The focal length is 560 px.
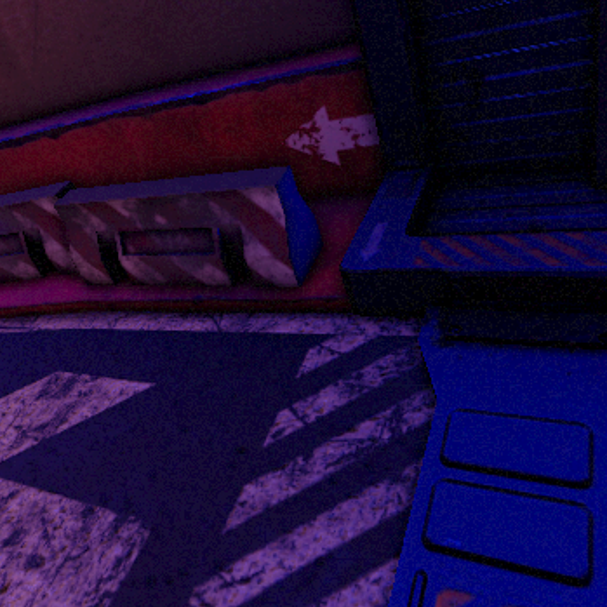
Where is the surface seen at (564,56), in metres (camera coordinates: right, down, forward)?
(1.91, -1.83, 4.19)

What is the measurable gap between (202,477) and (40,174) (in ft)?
15.8

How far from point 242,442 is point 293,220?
5.82 ft

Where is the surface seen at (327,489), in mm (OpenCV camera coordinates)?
(125, 1051, 3234)

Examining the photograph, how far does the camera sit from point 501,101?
179 inches

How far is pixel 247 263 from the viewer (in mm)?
4591

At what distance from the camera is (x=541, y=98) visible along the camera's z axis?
4.44 meters

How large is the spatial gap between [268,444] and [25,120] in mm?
5628

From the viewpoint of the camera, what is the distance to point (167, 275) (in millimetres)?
5064

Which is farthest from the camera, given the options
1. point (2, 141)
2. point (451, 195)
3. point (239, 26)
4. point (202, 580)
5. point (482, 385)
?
point (2, 141)

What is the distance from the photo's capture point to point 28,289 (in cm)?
593

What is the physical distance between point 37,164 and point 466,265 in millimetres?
5288

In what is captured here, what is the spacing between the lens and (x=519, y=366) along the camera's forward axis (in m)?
3.42

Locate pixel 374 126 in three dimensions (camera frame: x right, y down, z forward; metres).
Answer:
(0.63, -1.62, 5.05)

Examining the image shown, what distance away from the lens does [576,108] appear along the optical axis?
4.41 meters

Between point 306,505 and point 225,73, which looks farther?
point 225,73

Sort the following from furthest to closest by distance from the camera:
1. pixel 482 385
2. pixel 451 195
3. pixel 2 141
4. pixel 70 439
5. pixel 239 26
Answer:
pixel 2 141, pixel 239 26, pixel 451 195, pixel 70 439, pixel 482 385

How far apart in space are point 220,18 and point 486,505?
16.0 feet

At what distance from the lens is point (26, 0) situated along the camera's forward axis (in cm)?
574

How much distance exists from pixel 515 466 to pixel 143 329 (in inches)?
129

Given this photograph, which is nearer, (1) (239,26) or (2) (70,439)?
(2) (70,439)

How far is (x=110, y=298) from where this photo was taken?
529cm

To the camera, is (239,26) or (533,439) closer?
(533,439)
